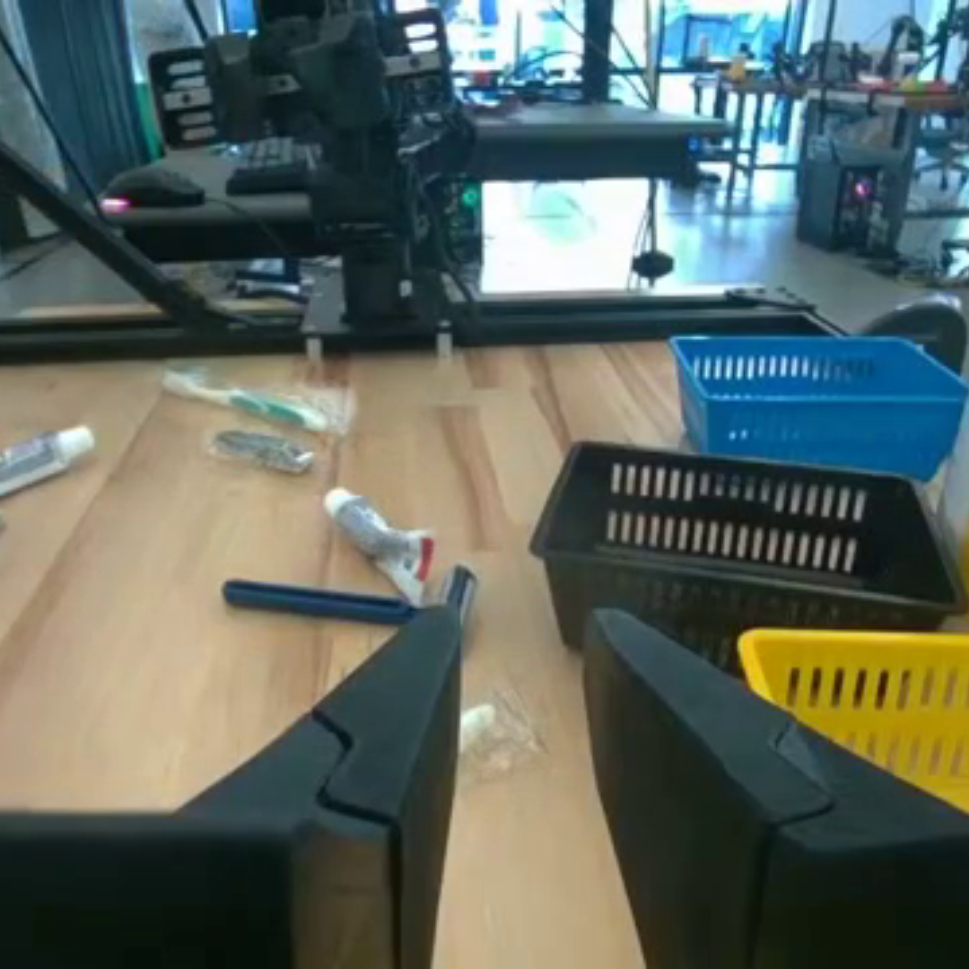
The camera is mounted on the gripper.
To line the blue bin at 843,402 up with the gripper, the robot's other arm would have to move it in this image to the left.
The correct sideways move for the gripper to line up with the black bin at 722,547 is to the right.
